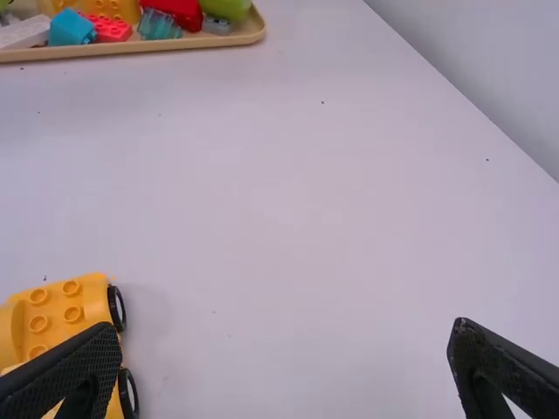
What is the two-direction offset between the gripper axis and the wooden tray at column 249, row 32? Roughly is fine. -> left by 4 cm / up by 9 cm
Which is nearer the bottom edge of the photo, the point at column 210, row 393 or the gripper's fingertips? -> the point at column 210, row 393
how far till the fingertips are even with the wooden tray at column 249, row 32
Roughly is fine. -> approximately 40 cm
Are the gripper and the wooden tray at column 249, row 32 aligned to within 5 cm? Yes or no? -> no
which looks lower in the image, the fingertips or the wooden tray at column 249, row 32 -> the fingertips
